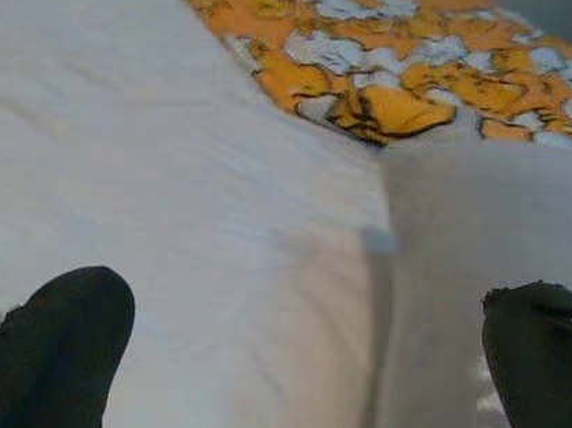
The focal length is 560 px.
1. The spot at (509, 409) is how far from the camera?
3.7 inches
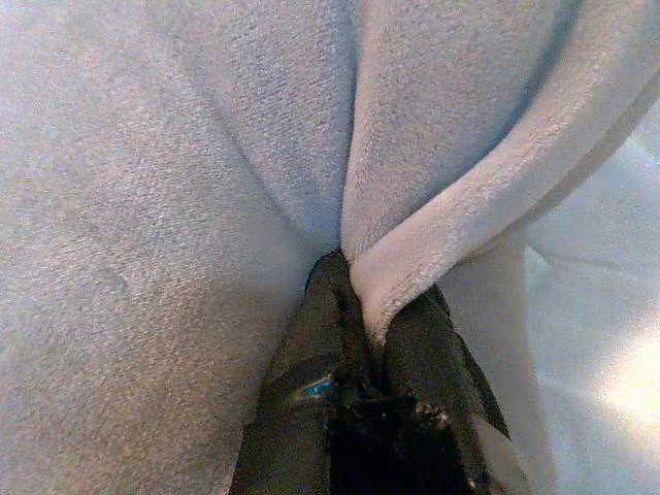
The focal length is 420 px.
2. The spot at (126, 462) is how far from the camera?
2.5 inches
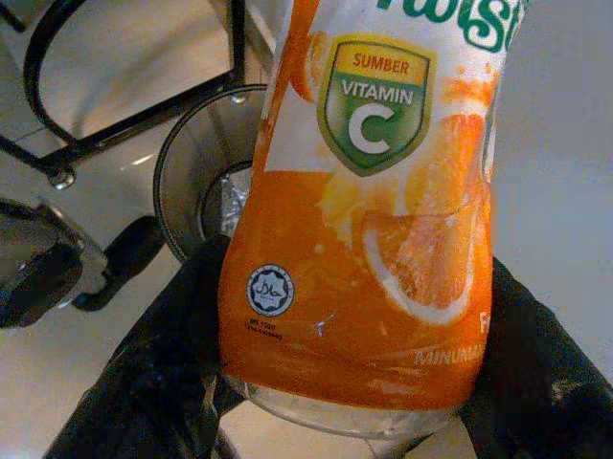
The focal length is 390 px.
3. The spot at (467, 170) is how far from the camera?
2.5 inches
